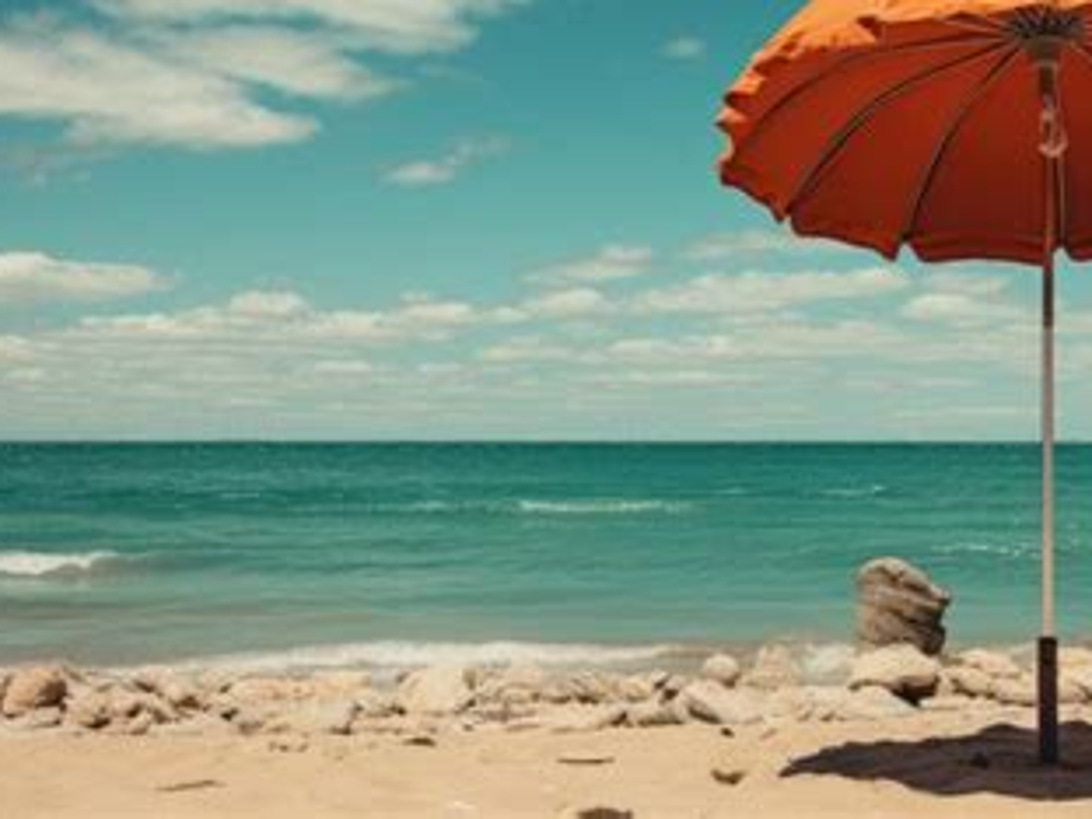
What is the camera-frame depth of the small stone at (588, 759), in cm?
804.3
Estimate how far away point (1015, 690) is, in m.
9.812
